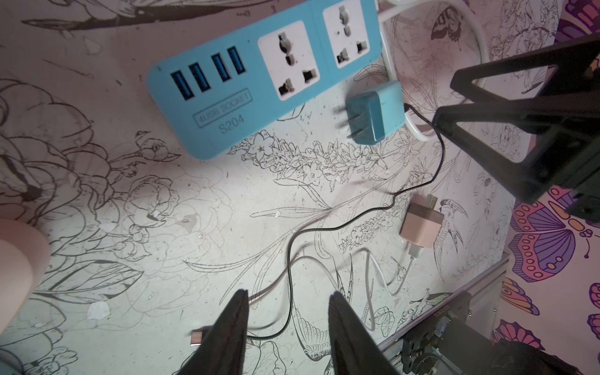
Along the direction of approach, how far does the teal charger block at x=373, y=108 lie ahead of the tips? ~12.0 centimeters.
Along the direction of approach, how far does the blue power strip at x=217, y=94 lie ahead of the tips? ~5.8 centimeters.
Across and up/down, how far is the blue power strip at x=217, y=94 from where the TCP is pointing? 3.9 centimeters left; 7.7 centimeters up.
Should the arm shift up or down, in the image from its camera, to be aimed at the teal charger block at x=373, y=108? Up.
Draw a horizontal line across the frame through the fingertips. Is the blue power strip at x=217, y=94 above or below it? Above.
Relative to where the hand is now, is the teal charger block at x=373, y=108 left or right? Right.
